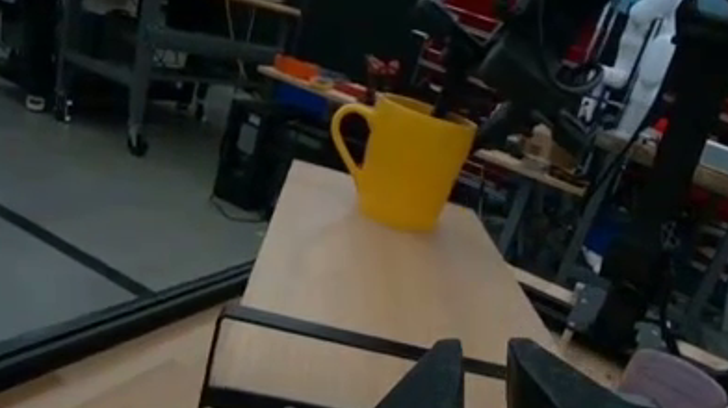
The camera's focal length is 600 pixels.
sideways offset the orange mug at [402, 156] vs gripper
left 4.0cm
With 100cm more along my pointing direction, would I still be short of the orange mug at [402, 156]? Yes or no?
no
